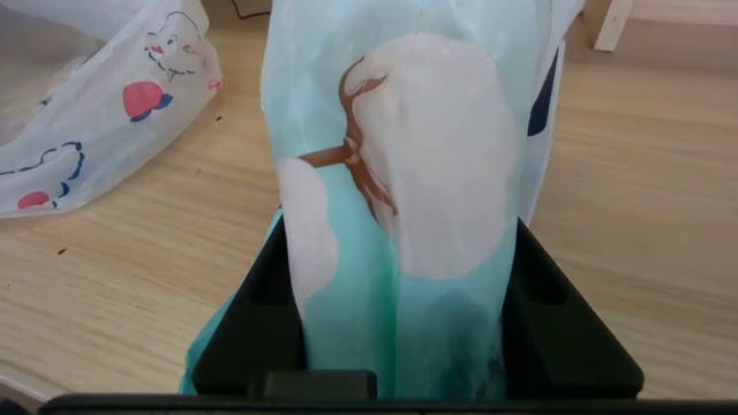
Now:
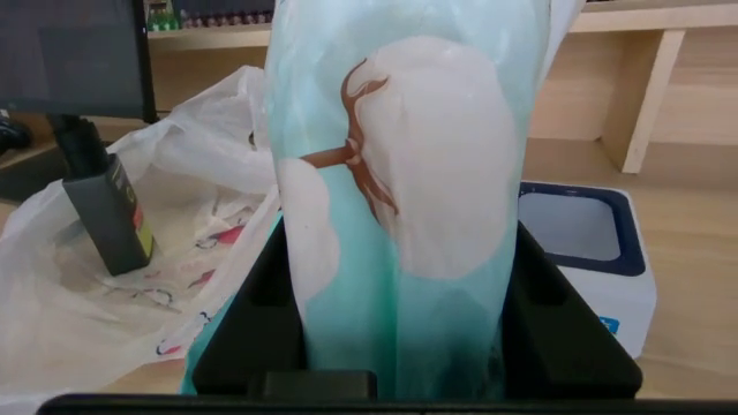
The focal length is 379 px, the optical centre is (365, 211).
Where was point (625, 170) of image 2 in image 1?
[598, 45]
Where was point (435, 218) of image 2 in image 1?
moved
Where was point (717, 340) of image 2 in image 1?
[630, 240]
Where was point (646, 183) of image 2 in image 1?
[618, 63]
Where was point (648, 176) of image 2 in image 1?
[623, 56]
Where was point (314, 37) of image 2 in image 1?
moved
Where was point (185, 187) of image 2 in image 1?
[47, 36]
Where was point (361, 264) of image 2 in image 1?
moved
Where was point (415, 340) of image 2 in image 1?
moved
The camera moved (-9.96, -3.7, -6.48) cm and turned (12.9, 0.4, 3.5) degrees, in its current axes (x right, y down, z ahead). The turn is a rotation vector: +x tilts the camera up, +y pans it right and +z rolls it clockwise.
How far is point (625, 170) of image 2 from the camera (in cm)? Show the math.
Match in image 1: (598, 45)
Lens distortion: small
Corrected for the turn = (598, 45) rotated by (-12.9, -0.4, -3.5) degrees = (571, 127)
Parallax in x = 571 − 625 = -54 px
Pixels from centre = 571 − 365 = 206 px
Depth = (focal length × move right − pixels from centre × move ahead) / parallax = (379 × (-9.96) − 206 × (-6.48)) / (-54) = (-3774.84 − (-1334.88)) / (-54) = -2439.96 / (-54) = 45.2 cm
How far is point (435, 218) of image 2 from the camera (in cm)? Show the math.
Match in image 1: it moved, so can't triangulate
Depth ≈ 7.0 cm
